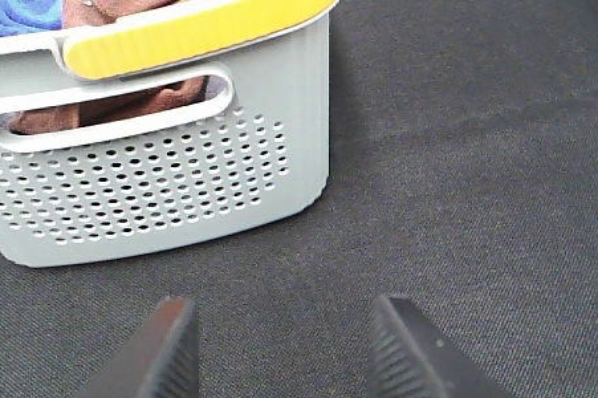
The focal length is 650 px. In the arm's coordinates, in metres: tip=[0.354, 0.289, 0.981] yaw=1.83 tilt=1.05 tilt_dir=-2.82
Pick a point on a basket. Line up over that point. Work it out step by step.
Basket: pixel (150, 182)
Going straight down, the gripper lands: below the image
Error right in the image ≈ -0.088 m
Error up in the image ≈ 0.178 m
Image right, in the arm's axes = (cos(yaw), sin(yaw)) = (cos(1.83), sin(1.83)) = (-0.256, 0.967)
Image up, in the arm's axes = (-sin(yaw), cos(yaw)) = (-0.967, -0.256)
Move = error right × image right + error up × image up = -0.088 × (-0.256, 0.967) + 0.178 × (-0.967, -0.256) = (-0.150, -0.131) m
Target = tip + move = (0.354, 0.289) + (-0.150, -0.131) = (0.204, 0.158) m
Length of the move = √((-0.150)² + (-0.131)²) = 0.199 m
Already lined up (within 0.02 m)? 0.199 ≥ 0.02, so no
